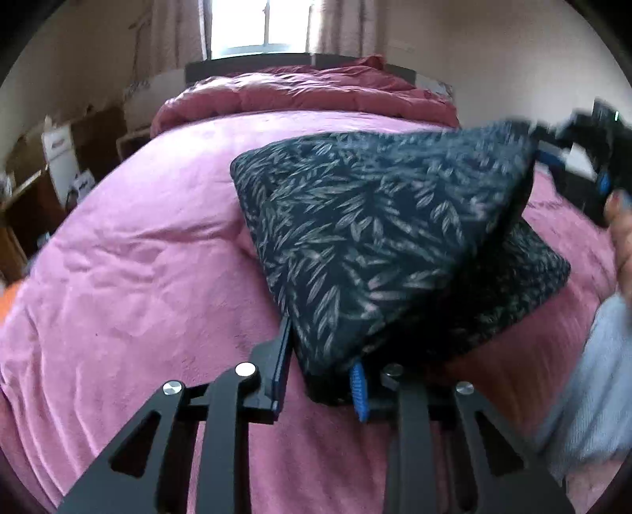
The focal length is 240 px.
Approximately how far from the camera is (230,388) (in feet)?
0.212

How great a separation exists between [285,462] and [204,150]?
1.696 feet

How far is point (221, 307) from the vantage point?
0.517 ft

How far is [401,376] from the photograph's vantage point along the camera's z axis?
0.231 ft

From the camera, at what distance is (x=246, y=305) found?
0.161 m

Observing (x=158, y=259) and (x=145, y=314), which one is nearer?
(x=145, y=314)

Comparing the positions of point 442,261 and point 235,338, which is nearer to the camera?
point 442,261

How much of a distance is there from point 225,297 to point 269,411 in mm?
116

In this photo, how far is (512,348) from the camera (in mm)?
118

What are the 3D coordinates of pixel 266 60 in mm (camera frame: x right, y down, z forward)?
(-344, -1460, 1246)

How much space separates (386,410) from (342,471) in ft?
0.193

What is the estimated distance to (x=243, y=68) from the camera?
123.0 centimetres

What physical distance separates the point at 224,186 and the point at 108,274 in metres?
0.177

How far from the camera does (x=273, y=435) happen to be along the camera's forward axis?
10.0 cm

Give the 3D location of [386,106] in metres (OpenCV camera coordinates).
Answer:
(0.363, -0.812, 1.012)

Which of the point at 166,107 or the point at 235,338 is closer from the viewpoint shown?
the point at 235,338

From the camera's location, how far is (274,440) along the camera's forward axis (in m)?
0.097

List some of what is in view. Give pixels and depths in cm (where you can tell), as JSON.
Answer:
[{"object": "pants", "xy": [379, 237], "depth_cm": 8.7}, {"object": "rumpled red duvet", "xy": [308, 91], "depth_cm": 90.5}, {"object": "pink bedspread", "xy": [150, 253], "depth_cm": 19.1}, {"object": "window", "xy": [257, 23]}]
